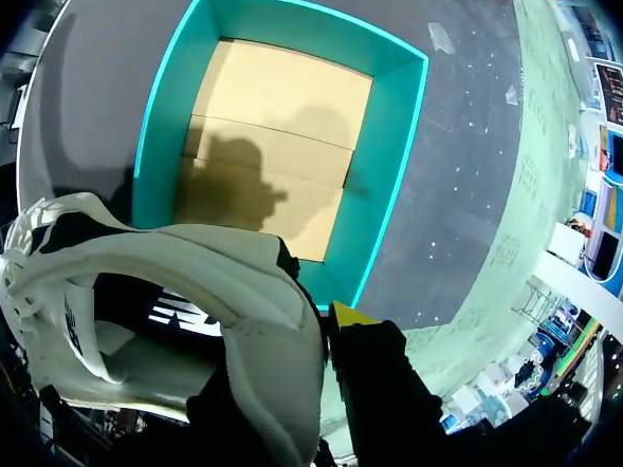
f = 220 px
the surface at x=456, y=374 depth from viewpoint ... 286.7 cm.
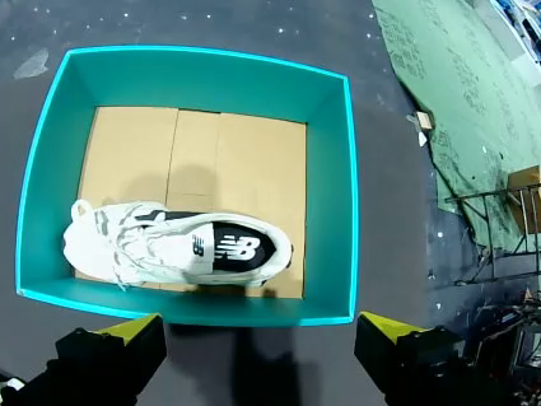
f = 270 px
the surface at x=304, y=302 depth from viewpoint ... 35.6 cm.
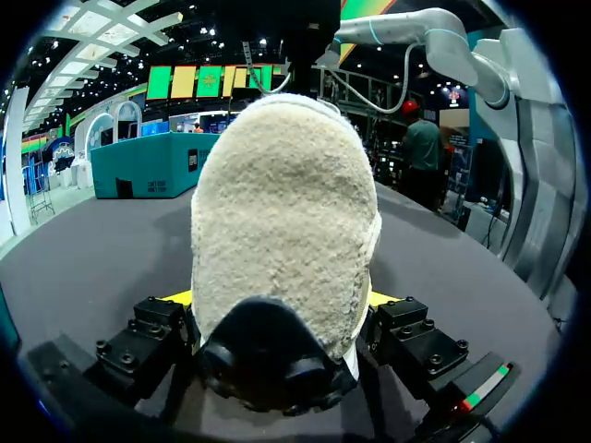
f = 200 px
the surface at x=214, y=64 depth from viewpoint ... 418.2 cm.
